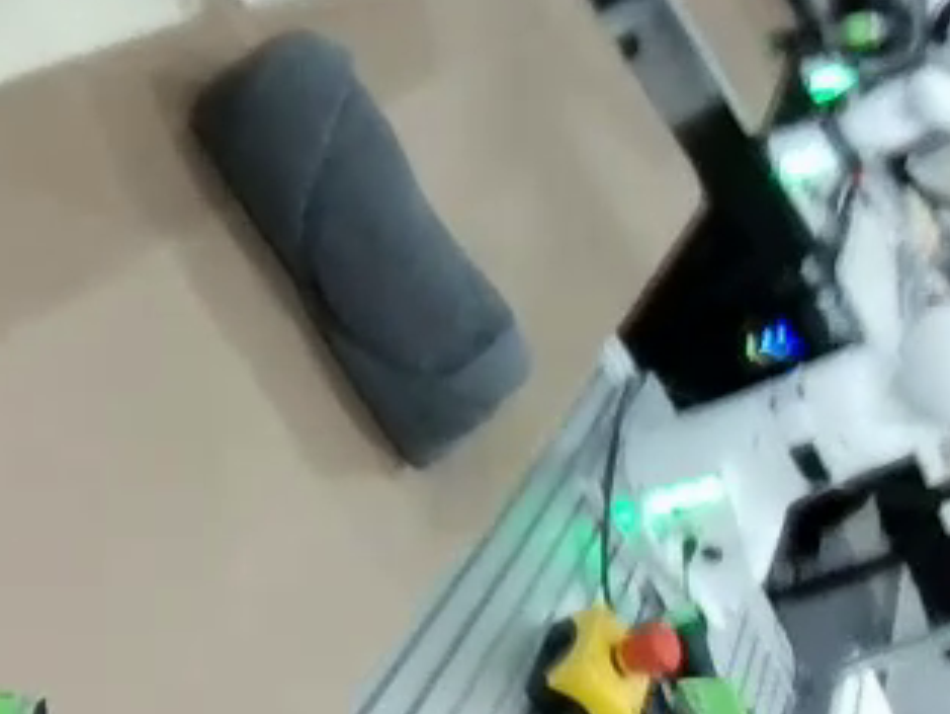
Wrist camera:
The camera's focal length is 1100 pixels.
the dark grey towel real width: 0.070 meters
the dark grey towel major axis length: 0.203 meters
